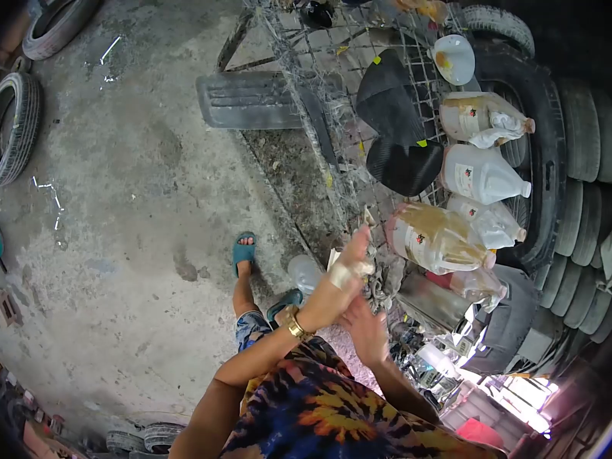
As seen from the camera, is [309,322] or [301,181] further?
[301,181]

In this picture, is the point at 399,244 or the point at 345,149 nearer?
the point at 345,149

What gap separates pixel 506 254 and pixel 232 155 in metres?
1.884

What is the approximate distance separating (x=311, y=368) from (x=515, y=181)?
0.637 metres

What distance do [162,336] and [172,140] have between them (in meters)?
1.102

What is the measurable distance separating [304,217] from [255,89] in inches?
28.35

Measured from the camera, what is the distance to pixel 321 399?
0.268 m

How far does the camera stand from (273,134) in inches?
43.40

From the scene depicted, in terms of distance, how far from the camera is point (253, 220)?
119.7cm

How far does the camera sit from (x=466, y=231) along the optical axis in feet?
1.380

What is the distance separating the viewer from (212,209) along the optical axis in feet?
3.605

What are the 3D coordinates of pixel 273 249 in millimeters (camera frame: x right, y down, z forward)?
(-175, 111, 1271)

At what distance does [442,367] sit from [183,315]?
1331 mm

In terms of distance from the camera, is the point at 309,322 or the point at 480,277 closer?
the point at 309,322

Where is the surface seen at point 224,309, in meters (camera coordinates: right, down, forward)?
(-0.464, 0.457, 1.231)

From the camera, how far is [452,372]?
713 mm

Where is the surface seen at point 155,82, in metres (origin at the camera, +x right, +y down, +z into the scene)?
(-0.721, -0.696, 0.782)

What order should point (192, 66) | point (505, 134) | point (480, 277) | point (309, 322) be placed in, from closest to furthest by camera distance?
1. point (309, 322)
2. point (505, 134)
3. point (480, 277)
4. point (192, 66)

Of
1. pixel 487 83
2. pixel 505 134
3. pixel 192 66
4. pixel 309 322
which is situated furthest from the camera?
pixel 487 83

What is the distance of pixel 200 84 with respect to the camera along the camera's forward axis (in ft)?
2.464

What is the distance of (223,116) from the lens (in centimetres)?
81.0

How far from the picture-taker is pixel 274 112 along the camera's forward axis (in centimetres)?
88.1

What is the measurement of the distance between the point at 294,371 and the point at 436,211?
0.443 metres
